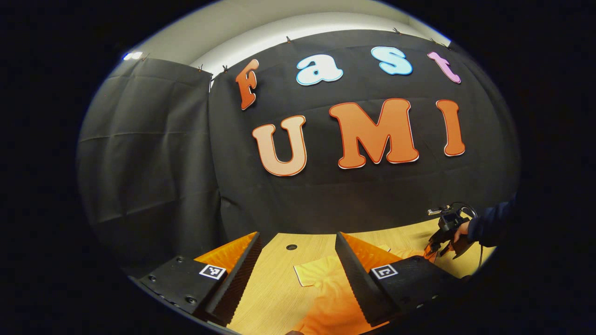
### What's the z-distance of the spot at (320, 211) from the camera?
Options: 72.9 cm | 143.4 cm | 18.8 cm | 37.0 cm
72.9 cm

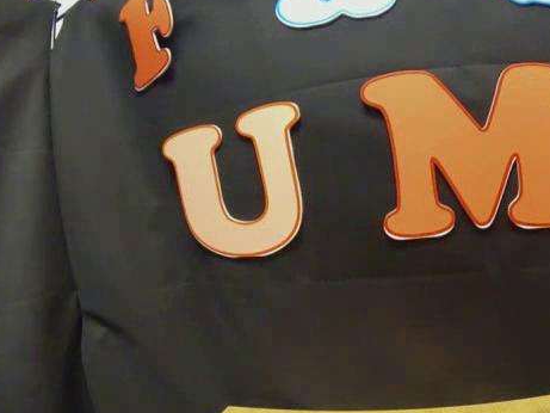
### What's the z-distance of the spot at (62, 145) from the camera?
Options: 136.3 cm | 94.4 cm | 45.3 cm | 65.4 cm
94.4 cm

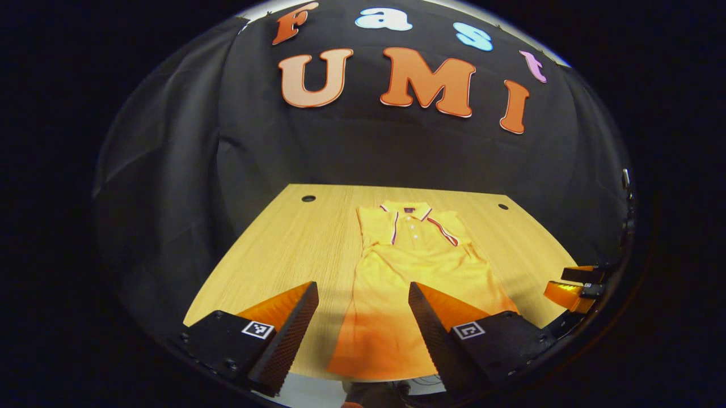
### What's the z-distance of the spot at (460, 177) from the camera?
Options: 39.1 cm | 72.4 cm
72.4 cm

